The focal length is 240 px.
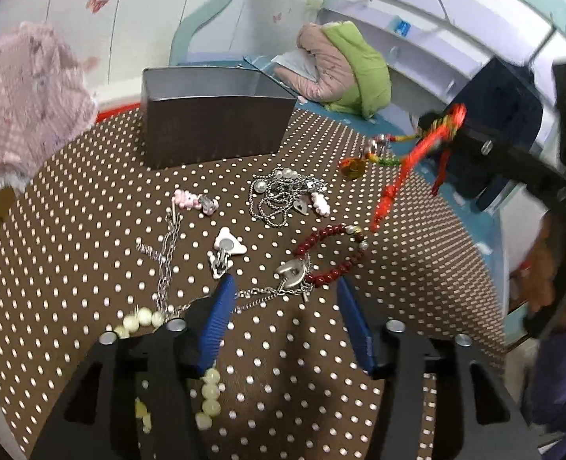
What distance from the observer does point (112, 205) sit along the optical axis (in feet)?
0.504

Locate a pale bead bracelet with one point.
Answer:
[211, 394]

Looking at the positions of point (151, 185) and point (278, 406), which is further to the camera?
point (151, 185)

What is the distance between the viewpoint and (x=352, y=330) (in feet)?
0.267

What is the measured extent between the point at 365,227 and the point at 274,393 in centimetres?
17.2

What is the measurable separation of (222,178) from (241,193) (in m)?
0.023

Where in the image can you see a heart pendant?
(292, 273)

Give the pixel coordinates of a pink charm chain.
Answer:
(191,201)

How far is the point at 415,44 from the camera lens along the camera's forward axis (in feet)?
3.336

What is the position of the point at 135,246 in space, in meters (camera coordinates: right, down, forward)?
(-0.100, 0.012, 0.143)

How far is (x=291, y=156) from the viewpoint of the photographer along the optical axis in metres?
0.266

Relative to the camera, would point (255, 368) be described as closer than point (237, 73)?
Yes

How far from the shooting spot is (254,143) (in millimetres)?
232

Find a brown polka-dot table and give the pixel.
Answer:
[69, 220]

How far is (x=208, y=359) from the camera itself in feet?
0.244

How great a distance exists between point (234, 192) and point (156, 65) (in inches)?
55.57

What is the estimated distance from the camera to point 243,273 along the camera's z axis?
0.159 metres

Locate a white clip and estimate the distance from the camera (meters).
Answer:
(226, 246), 0.160 meters

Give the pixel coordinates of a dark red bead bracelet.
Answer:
(337, 252)

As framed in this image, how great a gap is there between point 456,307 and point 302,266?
0.585 ft

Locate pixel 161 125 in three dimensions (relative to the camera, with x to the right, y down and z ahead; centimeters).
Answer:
(-9.6, -8.1, 15.9)

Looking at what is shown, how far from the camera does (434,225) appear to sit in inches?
10.86

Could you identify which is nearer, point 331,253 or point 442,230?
point 331,253
